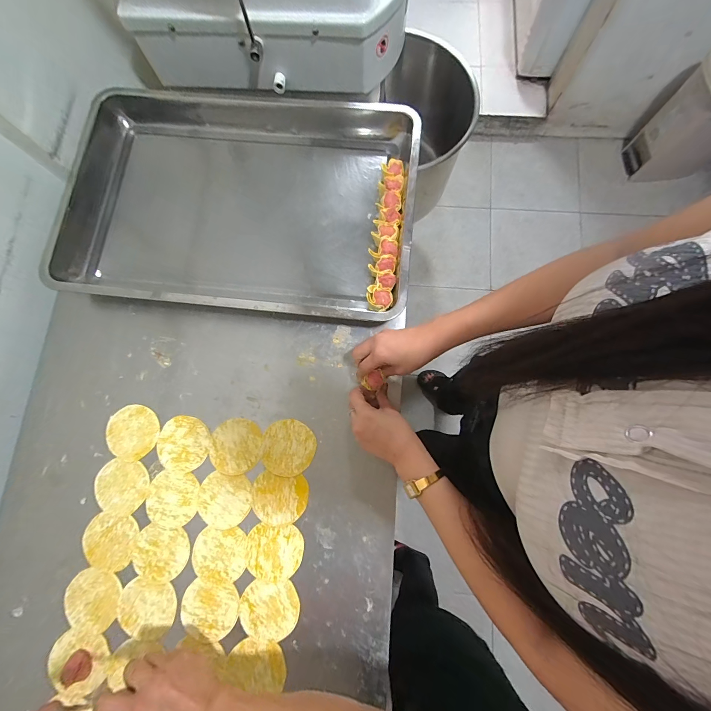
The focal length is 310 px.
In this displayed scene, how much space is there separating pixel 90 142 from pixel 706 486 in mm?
871

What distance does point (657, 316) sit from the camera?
0.496 ft

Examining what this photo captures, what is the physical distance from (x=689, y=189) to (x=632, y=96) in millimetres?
446

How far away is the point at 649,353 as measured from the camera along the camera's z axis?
0.506ft

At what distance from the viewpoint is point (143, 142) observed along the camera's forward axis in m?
0.615

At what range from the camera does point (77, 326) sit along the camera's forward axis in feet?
1.739

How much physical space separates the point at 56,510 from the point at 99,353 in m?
0.241

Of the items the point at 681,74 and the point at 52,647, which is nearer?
the point at 52,647

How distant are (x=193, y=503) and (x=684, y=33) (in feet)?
6.324

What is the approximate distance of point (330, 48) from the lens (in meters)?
0.578

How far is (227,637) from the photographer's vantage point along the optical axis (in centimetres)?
43.3

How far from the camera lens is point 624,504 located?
0.152 meters

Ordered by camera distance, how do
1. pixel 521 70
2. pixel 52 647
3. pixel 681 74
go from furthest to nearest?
1. pixel 521 70
2. pixel 681 74
3. pixel 52 647

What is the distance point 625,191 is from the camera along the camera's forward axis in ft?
4.471

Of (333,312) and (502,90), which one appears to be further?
(502,90)

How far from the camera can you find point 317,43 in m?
0.573

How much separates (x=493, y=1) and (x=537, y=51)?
48.0cm

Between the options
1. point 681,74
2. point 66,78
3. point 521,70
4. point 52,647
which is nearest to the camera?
point 52,647

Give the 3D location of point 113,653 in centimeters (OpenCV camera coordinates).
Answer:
(-33.5, 41.2, 43.1)

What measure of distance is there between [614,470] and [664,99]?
73.13 inches

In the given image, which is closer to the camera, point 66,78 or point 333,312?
point 333,312

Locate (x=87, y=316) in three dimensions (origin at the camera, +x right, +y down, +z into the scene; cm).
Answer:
(-45.8, -6.6, 53.1)

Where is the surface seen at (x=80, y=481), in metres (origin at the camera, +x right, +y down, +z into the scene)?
(-0.420, 0.193, 0.475)
